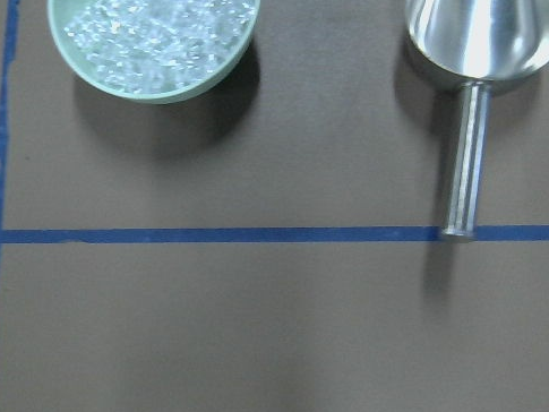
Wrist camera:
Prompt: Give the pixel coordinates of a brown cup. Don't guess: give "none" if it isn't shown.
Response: none

Prompt: Depth estimate for the spot at pixel <482, 305>, please. Give it in inches. A rough figure will do. Don't use digits.
Response: Thirteen inches

Prompt: Estimate depth: the spot at pixel <488, 69>. Give it in inches. A rough figure will do. Don't use digits.
Response: Thirteen inches

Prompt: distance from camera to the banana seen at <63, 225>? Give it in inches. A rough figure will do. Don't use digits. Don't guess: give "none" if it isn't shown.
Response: none

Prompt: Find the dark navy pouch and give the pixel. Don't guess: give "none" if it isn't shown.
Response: none

Prompt: Could you estimate how far the shiny polished metal scoop seen at <482, 18> is from the camera? Give it in inches. A rough figure will do. Don't use digits. Don't guess: give "none" if it isn't shown.
Response: Thirteen inches

